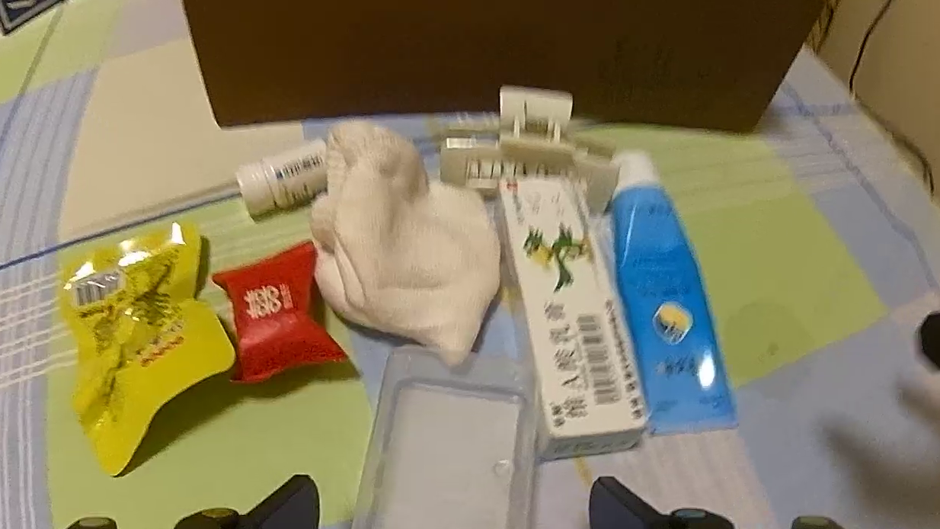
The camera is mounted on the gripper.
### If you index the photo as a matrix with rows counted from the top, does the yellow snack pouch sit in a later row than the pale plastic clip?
yes

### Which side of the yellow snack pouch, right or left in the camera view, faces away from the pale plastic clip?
left

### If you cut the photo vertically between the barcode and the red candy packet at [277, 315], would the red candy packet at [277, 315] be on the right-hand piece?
no

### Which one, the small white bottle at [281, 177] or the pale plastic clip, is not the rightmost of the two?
the small white bottle

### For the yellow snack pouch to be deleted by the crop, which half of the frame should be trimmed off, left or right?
left

